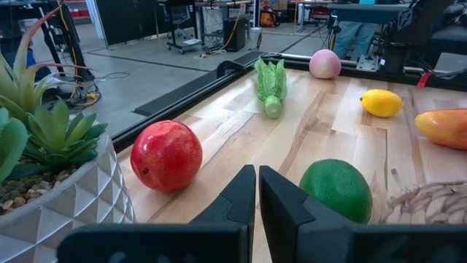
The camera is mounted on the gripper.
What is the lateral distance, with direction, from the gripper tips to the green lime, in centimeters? 7.7 right
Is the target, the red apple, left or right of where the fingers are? left
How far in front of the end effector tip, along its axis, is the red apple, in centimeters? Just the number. 13.1
